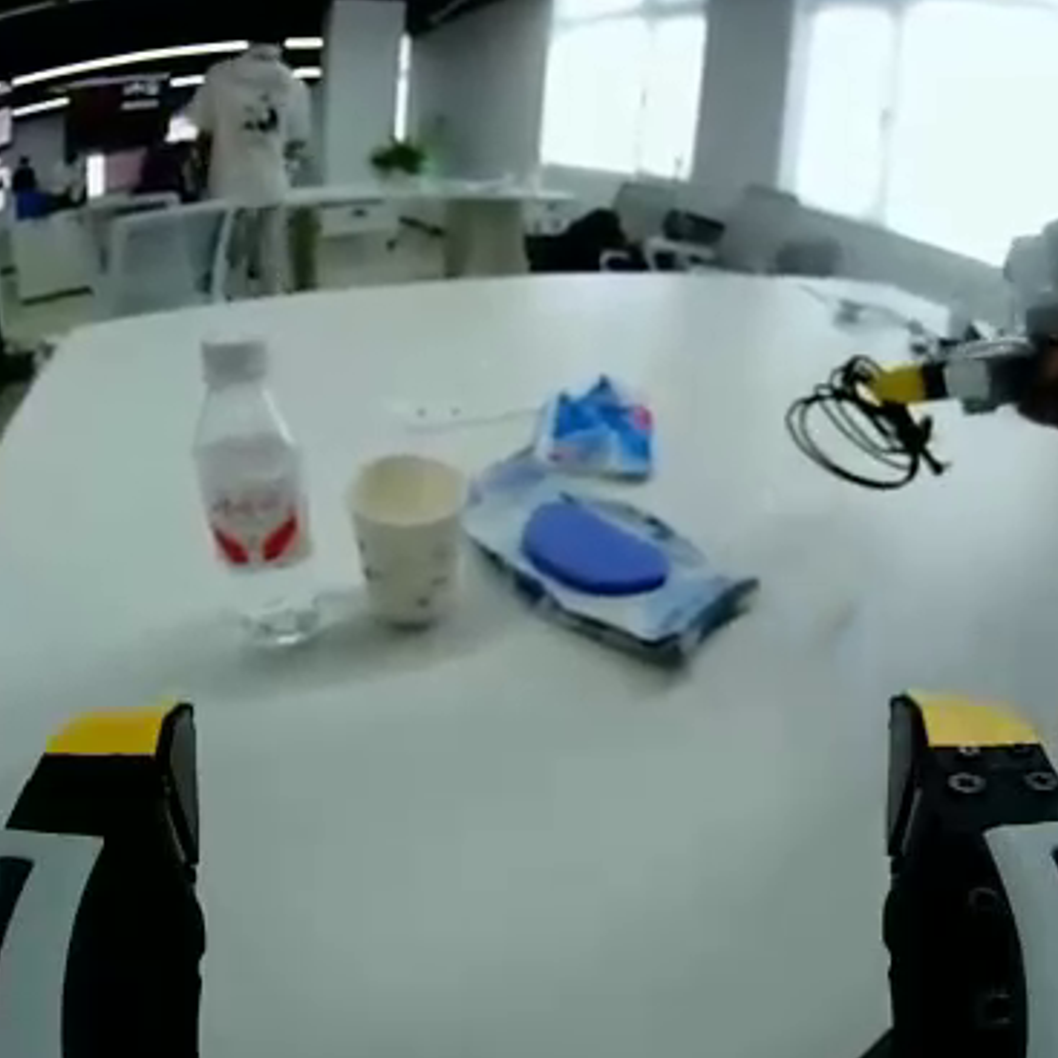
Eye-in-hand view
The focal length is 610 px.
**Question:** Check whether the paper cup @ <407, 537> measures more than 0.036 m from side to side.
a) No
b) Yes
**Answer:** b

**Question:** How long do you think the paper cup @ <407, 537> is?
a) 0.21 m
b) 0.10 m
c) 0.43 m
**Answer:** b

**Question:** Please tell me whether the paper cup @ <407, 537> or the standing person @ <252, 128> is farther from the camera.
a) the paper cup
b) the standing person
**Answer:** b

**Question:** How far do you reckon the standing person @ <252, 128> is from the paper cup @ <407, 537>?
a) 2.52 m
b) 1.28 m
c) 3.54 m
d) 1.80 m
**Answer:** a

